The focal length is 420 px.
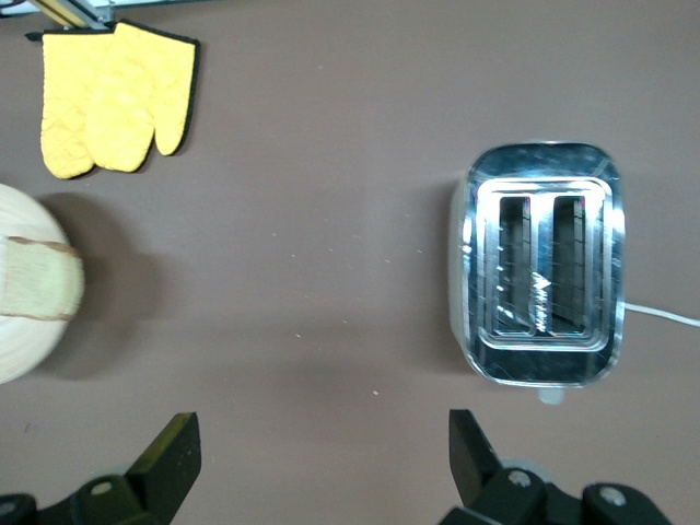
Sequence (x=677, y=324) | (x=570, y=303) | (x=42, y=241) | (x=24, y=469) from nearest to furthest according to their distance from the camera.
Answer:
1. (x=570, y=303)
2. (x=677, y=324)
3. (x=42, y=241)
4. (x=24, y=469)

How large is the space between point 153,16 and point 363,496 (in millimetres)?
815

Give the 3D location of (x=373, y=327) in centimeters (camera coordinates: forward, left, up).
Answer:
(62.5, -3.1, -9.3)

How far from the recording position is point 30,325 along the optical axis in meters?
0.619

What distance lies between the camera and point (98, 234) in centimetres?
68.7

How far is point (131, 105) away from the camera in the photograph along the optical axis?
25.90 inches

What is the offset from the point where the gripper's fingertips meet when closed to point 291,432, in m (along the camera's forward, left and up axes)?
(0.481, 0.083, -0.198)

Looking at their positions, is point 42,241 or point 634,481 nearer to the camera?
point 634,481

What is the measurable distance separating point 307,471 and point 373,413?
0.453ft

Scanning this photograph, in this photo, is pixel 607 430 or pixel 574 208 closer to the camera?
pixel 574 208

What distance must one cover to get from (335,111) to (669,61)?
45.8 cm

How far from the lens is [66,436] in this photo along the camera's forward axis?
701 mm

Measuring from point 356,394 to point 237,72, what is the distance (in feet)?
1.713

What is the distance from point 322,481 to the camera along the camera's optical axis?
25.19 inches

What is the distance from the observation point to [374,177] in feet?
2.038

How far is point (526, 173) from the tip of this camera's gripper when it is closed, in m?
0.346

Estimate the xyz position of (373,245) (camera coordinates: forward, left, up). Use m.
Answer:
(0.623, -0.031, 0.028)

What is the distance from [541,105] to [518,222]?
0.787ft

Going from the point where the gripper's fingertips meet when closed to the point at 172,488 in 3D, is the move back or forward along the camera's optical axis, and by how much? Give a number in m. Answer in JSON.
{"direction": "back", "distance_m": 0.037}

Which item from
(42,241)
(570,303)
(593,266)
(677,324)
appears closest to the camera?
(593,266)

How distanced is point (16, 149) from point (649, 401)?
41.37 inches

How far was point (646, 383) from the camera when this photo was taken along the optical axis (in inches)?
22.56

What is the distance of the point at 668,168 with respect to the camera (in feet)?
1.853

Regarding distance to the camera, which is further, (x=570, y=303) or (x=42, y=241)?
(x=42, y=241)

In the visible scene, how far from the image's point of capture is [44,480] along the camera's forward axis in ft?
2.321

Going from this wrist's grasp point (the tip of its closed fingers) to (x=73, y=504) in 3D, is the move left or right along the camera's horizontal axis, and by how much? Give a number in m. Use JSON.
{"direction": "left", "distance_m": 0.055}

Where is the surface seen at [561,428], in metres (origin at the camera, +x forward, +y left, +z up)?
(0.590, -0.294, -0.230)
